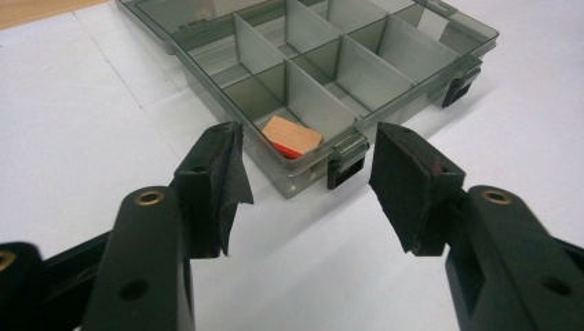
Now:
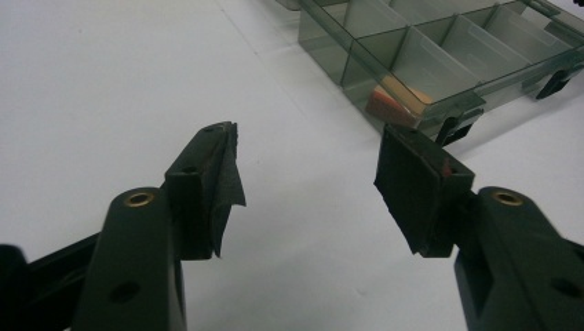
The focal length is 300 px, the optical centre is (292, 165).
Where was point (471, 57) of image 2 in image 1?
[365, 77]
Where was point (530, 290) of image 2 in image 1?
on the gripper
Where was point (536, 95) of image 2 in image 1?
[441, 103]
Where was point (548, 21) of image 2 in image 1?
[446, 22]
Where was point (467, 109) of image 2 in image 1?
[348, 149]
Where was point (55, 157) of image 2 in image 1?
out of view
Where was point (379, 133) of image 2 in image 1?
[269, 180]
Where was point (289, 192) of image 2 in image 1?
hidden
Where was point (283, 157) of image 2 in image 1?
hidden
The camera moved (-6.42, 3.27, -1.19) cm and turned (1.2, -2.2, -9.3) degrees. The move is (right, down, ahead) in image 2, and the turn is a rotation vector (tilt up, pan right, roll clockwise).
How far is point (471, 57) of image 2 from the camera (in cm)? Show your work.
Match in image 1: (365, 77)
Lens distortion: small
Corrected for the turn = (365, 77) rotated by (-1.2, 2.2, 9.3) degrees = (390, 97)
Disparity in x = 390 - 471 = -81 px
Pixels from centre = 390 - 292 = 98 px
Depth = (focal length * move right - pixels from centre * move ahead) / disparity = (300 * (-6.42) - 98 * (-1.19)) / (-81) = (-1926 - (-116.62)) / (-81) = -1809.38 / (-81) = 22.3 cm
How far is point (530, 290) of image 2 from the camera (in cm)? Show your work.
Match in image 1: it moves with the camera, so can't triangulate
Depth ≈ 5.0 cm
